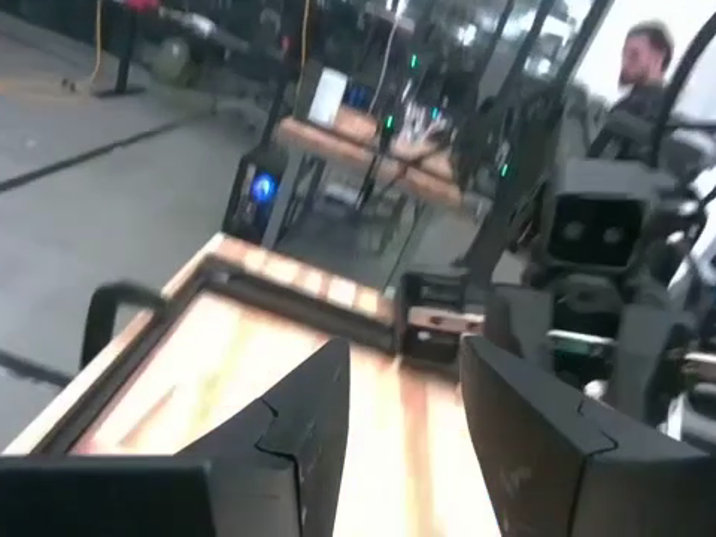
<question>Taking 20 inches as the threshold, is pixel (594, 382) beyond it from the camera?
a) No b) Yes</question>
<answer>a) No</answer>
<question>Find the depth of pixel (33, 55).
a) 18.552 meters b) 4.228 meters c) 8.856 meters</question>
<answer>b) 4.228 meters</answer>
